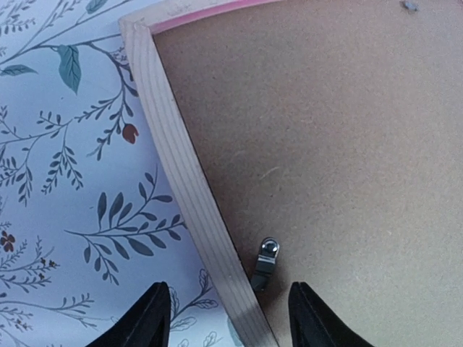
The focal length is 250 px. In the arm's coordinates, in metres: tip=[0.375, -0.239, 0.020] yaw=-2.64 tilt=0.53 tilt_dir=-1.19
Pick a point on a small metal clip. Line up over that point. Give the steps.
Small metal clip: pixel (269, 249)
Going straight down, the gripper lands at: (229, 288)
Gap right in the picture ≈ 0.018 m
Gap up in the picture ≈ 0.016 m
Picture right, in the arm's axes = (cos(yaw), sin(yaw)) = (cos(-2.64), sin(-2.64)) = (-0.877, -0.481)
Picture up, in the arm's axes = (-sin(yaw), cos(yaw)) = (0.481, -0.877)
Move = gap right * picture right + gap up * picture up = 0.018 * (-0.877, -0.481) + 0.016 * (0.481, -0.877) = (-0.008, -0.023) m
New position = tip + move = (0.375, -0.239) + (-0.008, -0.023) = (0.367, -0.262) m
Distance to move = sqrt((-0.008)^2 + (-0.023)^2) = 0.024 m
Lined up to begin with (within 0.02 m)? 0.024 >= 0.02, so no
